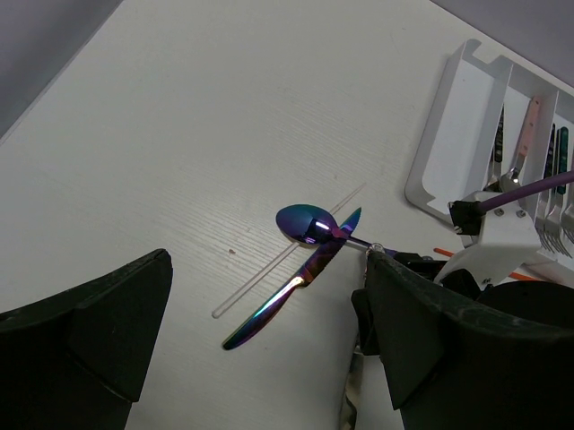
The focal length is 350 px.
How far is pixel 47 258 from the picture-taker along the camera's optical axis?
329 mm

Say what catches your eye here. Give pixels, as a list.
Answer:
- clear chopstick (260, 275)

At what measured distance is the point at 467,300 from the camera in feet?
0.294

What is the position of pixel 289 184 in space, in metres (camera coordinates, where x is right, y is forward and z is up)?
(0.010, 0.406, 0.039)

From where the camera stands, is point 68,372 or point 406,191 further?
point 406,191

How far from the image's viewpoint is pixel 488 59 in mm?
520

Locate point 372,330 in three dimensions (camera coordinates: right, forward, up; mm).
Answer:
(81, 306, -97)

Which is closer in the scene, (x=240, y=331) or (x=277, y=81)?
(x=240, y=331)

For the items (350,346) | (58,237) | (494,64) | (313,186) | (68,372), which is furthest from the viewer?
(494,64)

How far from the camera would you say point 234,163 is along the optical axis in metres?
0.397

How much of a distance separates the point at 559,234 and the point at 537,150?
0.123 meters

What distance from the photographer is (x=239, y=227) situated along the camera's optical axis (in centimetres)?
37.9

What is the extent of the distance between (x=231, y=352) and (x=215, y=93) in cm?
28.9

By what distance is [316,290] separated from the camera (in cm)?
38.1

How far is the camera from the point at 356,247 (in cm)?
40.5

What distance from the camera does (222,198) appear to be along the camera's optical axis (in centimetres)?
38.3

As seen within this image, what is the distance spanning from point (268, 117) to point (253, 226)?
0.445 feet

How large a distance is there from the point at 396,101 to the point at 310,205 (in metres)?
0.200
